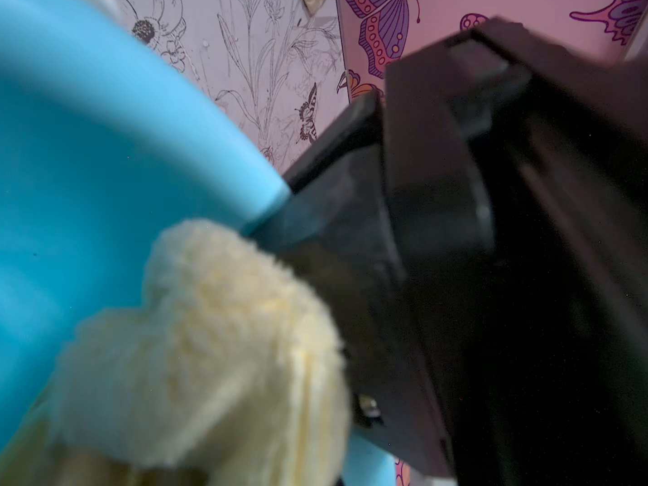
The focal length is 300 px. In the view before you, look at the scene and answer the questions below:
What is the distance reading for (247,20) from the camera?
12.87 inches

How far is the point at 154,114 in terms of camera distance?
0.157ft

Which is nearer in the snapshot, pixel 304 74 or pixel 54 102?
pixel 54 102

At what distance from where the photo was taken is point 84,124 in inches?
1.85

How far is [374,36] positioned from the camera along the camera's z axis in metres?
0.577

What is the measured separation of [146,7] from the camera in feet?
0.756

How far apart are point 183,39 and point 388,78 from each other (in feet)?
0.891

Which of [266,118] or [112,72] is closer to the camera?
[112,72]

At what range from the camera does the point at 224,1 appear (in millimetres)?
296

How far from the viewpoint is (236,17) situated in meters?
0.313

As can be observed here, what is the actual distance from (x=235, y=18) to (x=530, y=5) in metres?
0.422

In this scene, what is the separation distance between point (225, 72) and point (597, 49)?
520mm

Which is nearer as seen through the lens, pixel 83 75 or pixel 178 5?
pixel 83 75

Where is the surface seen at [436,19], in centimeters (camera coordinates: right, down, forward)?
(17.7, -33.6, 52.4)

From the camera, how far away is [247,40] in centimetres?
33.5

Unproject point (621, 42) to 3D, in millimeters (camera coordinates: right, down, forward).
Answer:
(398, -252, 470)

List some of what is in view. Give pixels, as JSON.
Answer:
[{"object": "pale yellow cloth", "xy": [206, 347]}]

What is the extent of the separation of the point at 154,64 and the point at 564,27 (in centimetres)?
61.6
